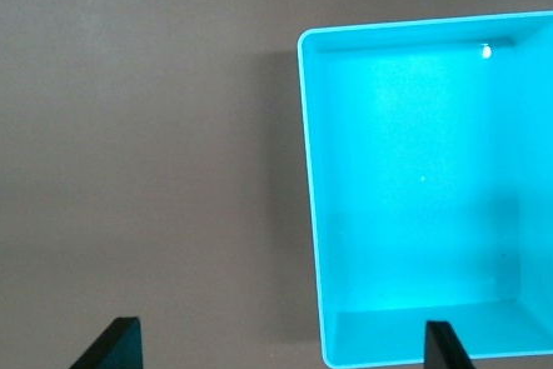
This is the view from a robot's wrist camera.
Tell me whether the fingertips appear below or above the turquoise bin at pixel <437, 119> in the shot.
The fingertips appear below the turquoise bin at pixel <437, 119> in the shot.
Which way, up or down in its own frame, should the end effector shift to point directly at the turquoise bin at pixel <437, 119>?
Shift up.
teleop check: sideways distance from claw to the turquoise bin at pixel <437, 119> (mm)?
Roughly 142 millimeters to the right.
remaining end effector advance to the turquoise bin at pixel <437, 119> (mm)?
370 millimeters more.
